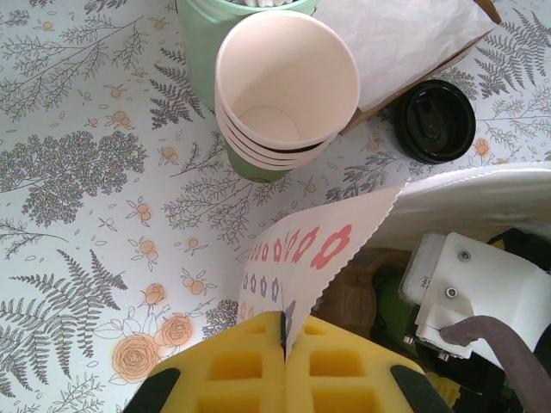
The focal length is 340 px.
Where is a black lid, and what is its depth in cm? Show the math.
Pixel: (435, 125)
Edges: (426, 81), (442, 162)
Span in the image = sqrt((442 - 426)**2 + (162 - 81)**2) = 83 px
Real span ~ 8.8 cm
Distance = focal length * real span / span in the image = 340 * 8.8 / 83 = 36.0 cm
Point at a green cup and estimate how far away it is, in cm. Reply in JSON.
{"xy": [207, 21], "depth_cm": 22.1}
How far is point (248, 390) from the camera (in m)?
0.058
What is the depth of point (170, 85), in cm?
34.7
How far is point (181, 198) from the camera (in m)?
0.330
